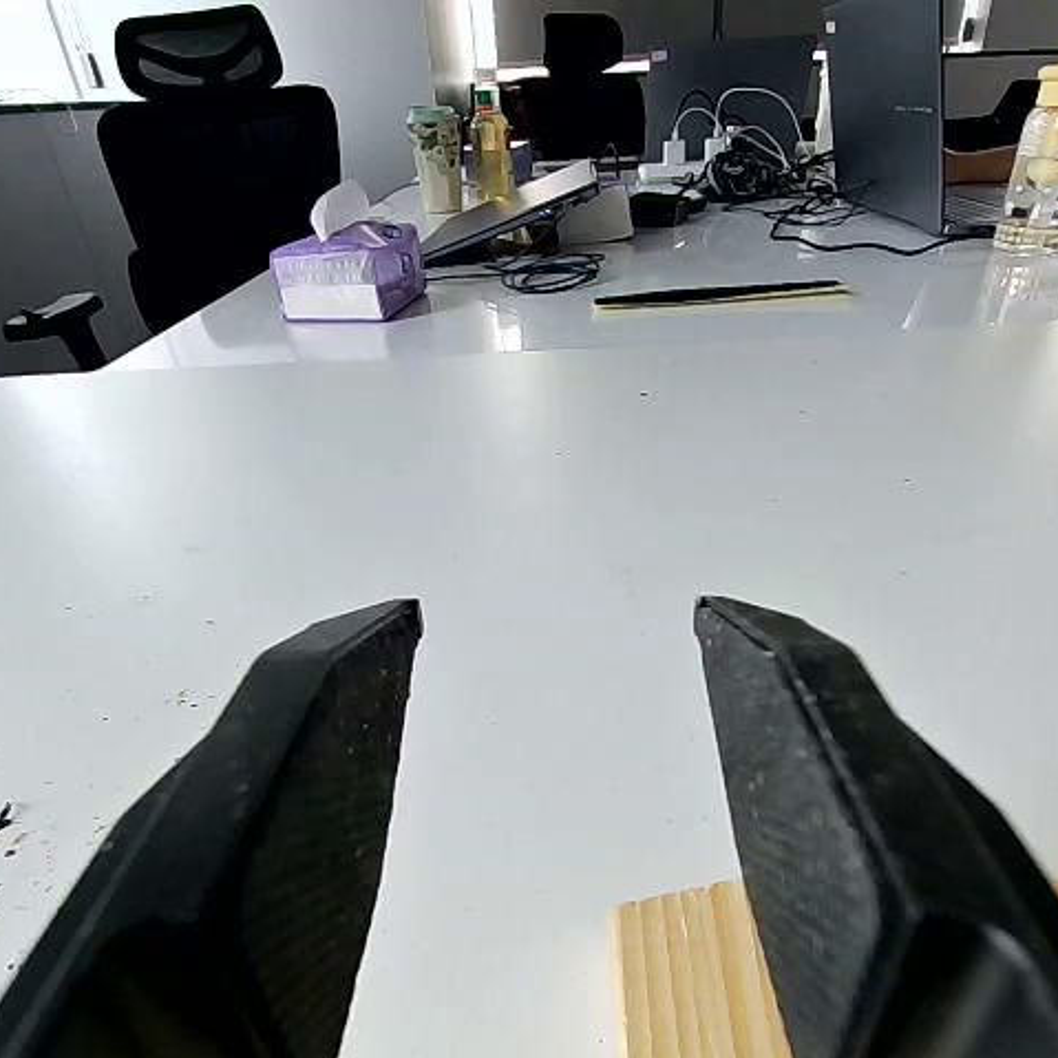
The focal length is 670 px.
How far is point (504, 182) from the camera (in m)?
1.00
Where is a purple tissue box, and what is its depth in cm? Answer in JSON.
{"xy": [345, 270], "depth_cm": 61.7}
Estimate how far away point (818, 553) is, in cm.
29.1
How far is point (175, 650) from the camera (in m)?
0.26
